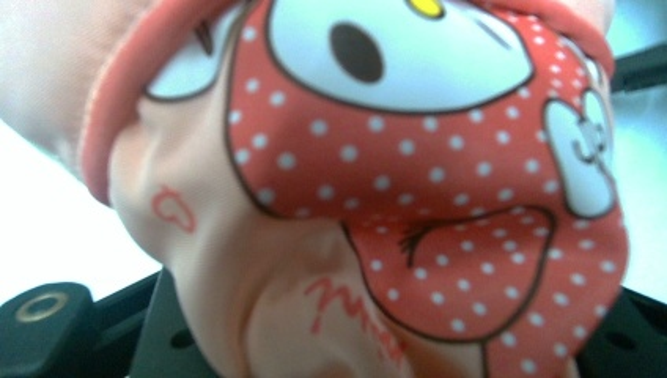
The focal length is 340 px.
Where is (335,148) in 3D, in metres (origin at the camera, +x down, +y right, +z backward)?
(-0.006, 0.000, -0.053)

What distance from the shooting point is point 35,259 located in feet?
0.571

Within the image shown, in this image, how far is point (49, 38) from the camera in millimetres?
60

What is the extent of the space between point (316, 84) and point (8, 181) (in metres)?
0.218

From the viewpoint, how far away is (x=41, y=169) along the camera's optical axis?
18.5cm

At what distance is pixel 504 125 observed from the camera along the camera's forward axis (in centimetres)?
5.6

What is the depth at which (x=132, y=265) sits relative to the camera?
17.4 cm

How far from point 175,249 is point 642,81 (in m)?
0.224

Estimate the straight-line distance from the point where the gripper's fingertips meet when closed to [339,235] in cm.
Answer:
5.3

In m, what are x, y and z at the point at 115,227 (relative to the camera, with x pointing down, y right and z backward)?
(0.020, -0.115, -0.179)

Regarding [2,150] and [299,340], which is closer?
[299,340]

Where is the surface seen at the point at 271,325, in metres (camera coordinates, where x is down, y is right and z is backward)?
(0.024, -0.011, -0.060)

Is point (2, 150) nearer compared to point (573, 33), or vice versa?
point (573, 33)

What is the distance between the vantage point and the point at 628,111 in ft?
0.670

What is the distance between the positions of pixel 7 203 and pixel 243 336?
0.651 feet

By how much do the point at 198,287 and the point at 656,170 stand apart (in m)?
0.253

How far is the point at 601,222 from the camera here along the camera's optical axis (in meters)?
0.058

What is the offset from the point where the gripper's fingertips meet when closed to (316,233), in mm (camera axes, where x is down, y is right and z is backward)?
(6, -13, 52)

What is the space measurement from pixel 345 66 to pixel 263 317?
0.044 metres

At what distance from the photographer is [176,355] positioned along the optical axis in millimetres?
59

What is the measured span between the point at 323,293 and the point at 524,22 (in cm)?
6.0

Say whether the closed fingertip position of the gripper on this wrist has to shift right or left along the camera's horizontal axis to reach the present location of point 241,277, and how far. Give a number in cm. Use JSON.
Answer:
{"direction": "left", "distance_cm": 2.6}

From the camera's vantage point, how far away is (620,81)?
173 millimetres

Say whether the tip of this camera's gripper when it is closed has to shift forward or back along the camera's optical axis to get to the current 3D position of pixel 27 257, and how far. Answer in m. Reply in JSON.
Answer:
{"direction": "forward", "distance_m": 0.063}

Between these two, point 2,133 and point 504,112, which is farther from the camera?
point 2,133
